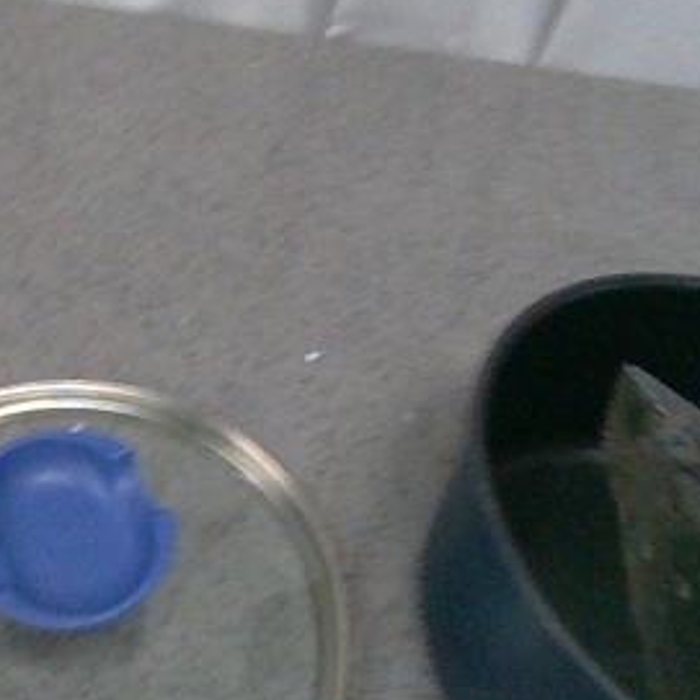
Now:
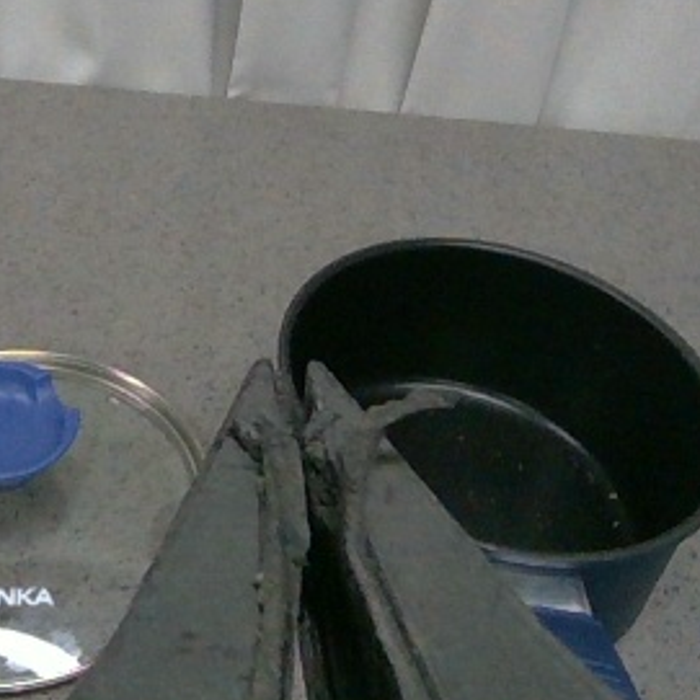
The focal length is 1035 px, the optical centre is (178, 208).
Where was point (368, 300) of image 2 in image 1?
[564, 355]
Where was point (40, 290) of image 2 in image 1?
[102, 290]
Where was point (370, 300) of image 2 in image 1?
[567, 355]
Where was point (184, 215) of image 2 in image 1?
[282, 192]
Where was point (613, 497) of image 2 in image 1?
out of view
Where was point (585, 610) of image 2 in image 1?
out of view
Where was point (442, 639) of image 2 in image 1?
on the gripper
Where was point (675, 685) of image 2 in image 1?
out of view
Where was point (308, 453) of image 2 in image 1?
on the gripper
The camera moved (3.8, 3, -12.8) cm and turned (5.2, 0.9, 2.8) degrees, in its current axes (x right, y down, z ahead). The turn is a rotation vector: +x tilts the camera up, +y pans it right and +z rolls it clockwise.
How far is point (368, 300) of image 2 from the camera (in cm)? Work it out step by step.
Match in image 1: (564, 355)
Lens distortion: small
Without the rotation = (564, 355) rotated by (-5.2, -0.9, -2.8) degrees = (561, 432)
Disparity in x = 561 - 368 = 193 px
Pixels from centre = 561 - 178 = 383 px
Depth = (focal length * move right - pixels from centre * move ahead) / disparity = (1035 * 3.8 - 383 * (-12.8)) / 193 = (3933 - (-4902.4)) / 193 = 8835.4 / 193 = 45.8 cm
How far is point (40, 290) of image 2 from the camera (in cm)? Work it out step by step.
Match in image 1: (102, 290)
Lens distortion: small
Without the rotation = (102, 290) rotated by (-5.2, -0.9, -2.8) degrees = (91, 390)
Disparity in y = 390 - 290 = 100 px
Pixels from centre = 390 - 208 = 182 px
Depth = (focal length * move down - pixels from centre * move ahead) / disparity = (1035 * 3 - 182 * (-12.8)) / 100 = (3105 - (-2329.6)) / 100 = 5434.6 / 100 = 54.3 cm
